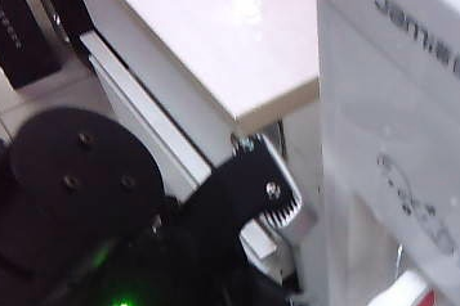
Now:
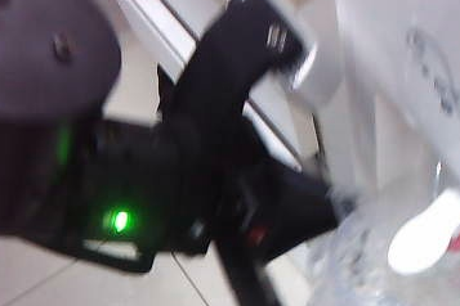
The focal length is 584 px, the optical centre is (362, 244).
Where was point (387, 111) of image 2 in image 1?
[359, 208]
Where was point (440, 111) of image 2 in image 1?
[401, 211]
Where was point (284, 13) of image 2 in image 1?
moved
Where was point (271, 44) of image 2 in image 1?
moved
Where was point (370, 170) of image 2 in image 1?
[342, 253]
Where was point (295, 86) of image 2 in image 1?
moved
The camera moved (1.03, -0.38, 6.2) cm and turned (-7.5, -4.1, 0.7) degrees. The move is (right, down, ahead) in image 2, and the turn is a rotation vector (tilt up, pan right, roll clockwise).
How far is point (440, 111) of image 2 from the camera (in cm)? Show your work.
Match in image 1: (401, 211)
Lens distortion: small
Without the rotation = (401, 211) rotated by (7.5, 4.1, -0.7) degrees = (443, 132)
Parallax in y = 132 - 111 = 21 px
Pixels from centre = 132 - 244 = -112 px
Depth = (focal length * move down - pixels from centre * move ahead) / parallax = (584 * (-0.38) - (-112) * 6.2) / 21 = (-221.92 - (-694.4)) / 21 = 472.48 / 21 = 22.5 cm
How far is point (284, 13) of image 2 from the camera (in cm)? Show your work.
Match in image 1: it moved, so can't triangulate
Depth ~ 22.9 cm
